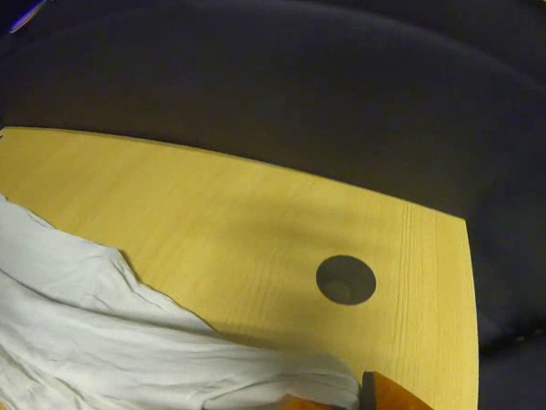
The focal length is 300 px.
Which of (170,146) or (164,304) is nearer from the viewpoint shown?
(164,304)

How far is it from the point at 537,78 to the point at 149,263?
33.9 cm

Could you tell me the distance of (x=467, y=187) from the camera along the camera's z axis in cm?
23.4

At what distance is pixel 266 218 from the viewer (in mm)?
271

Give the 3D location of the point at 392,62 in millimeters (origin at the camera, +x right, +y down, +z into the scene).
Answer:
(76, -120, 177)

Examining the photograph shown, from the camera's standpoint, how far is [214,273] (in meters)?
0.226

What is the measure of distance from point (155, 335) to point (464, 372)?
223mm

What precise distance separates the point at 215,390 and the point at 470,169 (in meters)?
0.274

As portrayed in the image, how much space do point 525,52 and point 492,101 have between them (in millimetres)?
55

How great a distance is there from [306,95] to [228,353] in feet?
0.721

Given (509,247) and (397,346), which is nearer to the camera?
(397,346)

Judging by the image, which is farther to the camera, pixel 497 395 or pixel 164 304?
pixel 497 395

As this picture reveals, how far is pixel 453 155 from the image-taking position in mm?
216

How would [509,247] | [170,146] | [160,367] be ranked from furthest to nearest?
[170,146]
[509,247]
[160,367]

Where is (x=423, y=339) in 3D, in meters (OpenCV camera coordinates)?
(0.109, 0.113, 0.177)

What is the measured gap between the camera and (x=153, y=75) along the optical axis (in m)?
0.257

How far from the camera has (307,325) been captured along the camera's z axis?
19.1 cm

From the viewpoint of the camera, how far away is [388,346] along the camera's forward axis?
17.5cm

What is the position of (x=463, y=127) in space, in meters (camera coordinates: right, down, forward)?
(0.144, -0.076, 0.191)

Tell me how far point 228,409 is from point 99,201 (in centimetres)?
27.2

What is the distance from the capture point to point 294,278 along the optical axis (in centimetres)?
22.3

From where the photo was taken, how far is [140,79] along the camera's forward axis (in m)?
0.267

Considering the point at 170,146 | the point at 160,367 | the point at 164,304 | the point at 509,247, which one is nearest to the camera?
the point at 160,367
